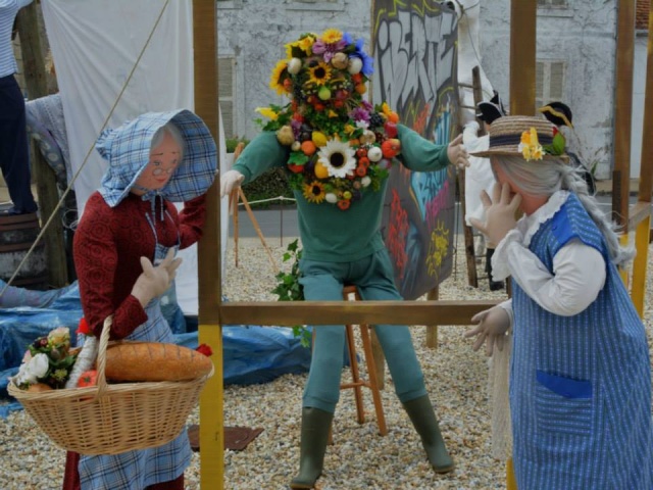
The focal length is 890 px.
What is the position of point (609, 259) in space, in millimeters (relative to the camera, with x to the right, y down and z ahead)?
(709, 37, 2230)

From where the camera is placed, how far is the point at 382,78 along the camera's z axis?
4293mm

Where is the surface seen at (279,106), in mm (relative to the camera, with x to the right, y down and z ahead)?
(-201, -585, 3771)

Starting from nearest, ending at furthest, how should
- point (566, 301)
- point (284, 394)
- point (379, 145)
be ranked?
point (566, 301) < point (379, 145) < point (284, 394)

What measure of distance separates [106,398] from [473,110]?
617 cm

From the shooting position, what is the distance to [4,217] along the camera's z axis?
5992 mm

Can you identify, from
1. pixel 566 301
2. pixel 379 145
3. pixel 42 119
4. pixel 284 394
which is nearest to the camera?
pixel 566 301

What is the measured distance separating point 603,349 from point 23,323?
144 inches

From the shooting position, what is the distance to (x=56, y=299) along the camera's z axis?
557 centimetres

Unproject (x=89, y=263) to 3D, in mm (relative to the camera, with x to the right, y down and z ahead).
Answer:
(-643, 51, 2416)

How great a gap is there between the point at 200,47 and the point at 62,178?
13.5ft

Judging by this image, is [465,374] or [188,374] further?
[465,374]

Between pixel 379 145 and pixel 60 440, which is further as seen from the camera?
pixel 379 145

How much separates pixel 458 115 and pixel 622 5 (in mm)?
3294

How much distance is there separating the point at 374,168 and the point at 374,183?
7cm

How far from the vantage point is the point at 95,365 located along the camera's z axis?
2.43m

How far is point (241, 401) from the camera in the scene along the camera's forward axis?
478 cm

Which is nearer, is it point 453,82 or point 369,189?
point 369,189

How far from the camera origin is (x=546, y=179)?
230 cm

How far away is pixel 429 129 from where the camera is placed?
5.20 metres

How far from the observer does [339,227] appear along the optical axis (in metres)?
3.70

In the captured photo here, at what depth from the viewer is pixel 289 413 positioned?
4.57 metres

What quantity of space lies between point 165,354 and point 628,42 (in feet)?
8.52
